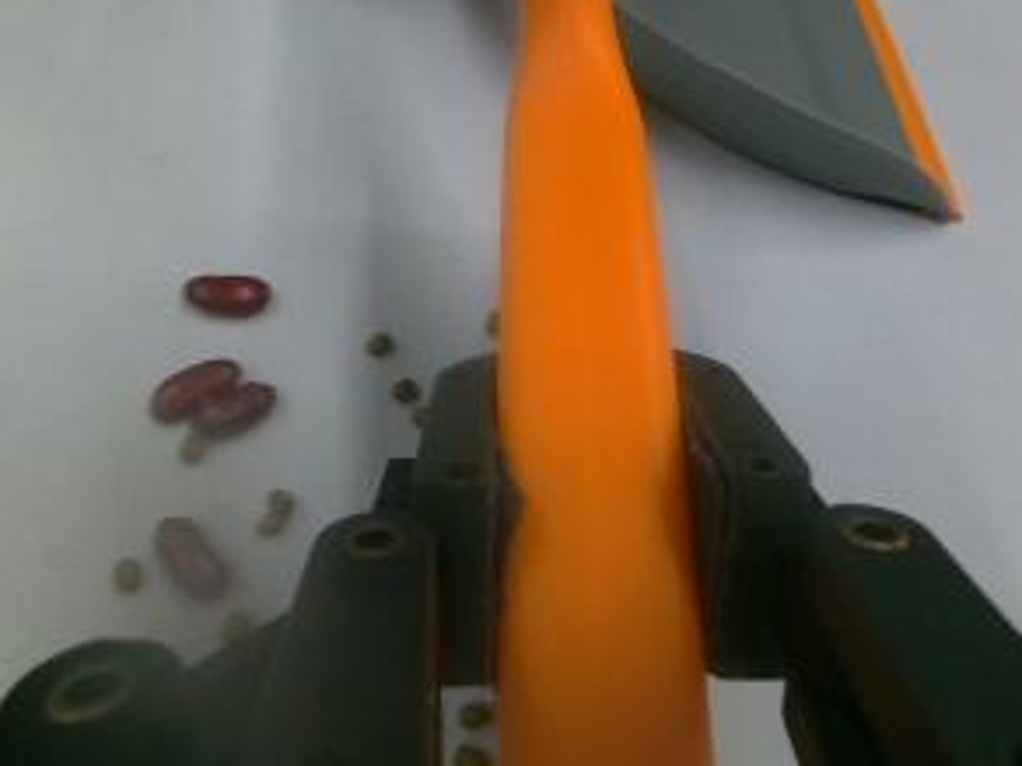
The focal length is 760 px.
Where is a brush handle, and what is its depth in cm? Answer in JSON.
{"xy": [579, 306], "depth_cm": 9.1}
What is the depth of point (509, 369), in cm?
9.1
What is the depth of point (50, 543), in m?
0.127
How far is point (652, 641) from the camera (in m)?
0.075
